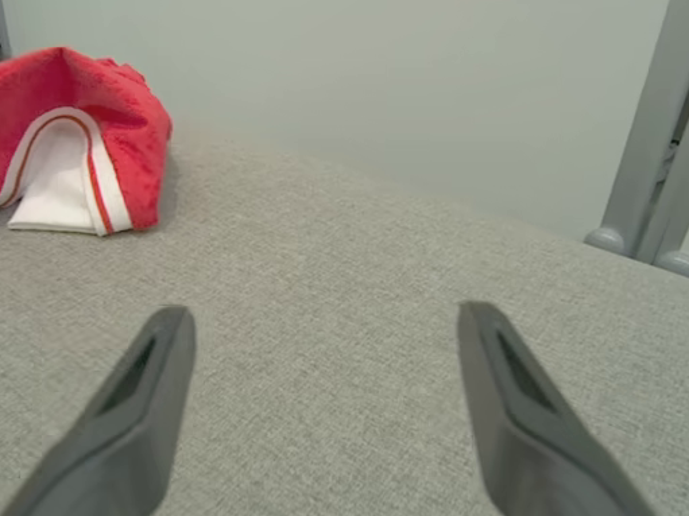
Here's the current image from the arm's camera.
Input: Camera-wise, the spot at pixel x=445, y=125 or the spot at pixel x=204, y=182, which is closer?
Output: the spot at pixel x=204, y=182
Input: Between the spot at pixel x=343, y=511 and the spot at pixel x=564, y=426, which is at greater depth?
Output: the spot at pixel x=343, y=511
Input: Which one is farther, camera-wise: the spot at pixel x=430, y=345 or the spot at pixel x=3, y=94?
Output: the spot at pixel x=3, y=94
Input: please estimate depth for the spot at pixel x=285, y=408
No need to be exact.
Output: approx. 24 cm
Input: Length of the straight line joining the spot at pixel x=204, y=182 and the spot at pixel x=564, y=426? No need to be exact.
Output: approx. 35 cm
Input: How far off is the spot at pixel x=343, y=511 from the spot at pixel x=285, y=408? No need to be exact.
Output: approx. 5 cm
